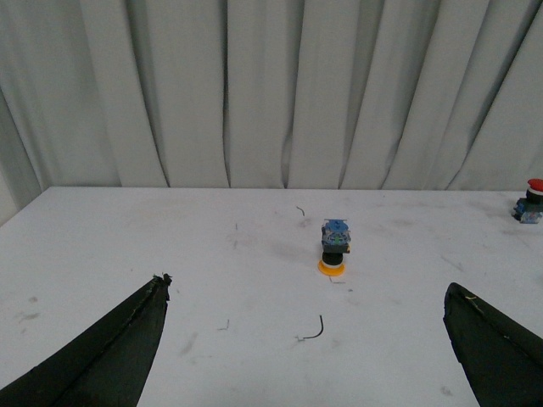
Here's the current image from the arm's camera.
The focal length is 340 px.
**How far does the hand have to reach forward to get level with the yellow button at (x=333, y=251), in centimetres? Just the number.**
29.6

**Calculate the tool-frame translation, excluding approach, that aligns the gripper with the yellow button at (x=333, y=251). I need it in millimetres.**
right by 75 / down by 214

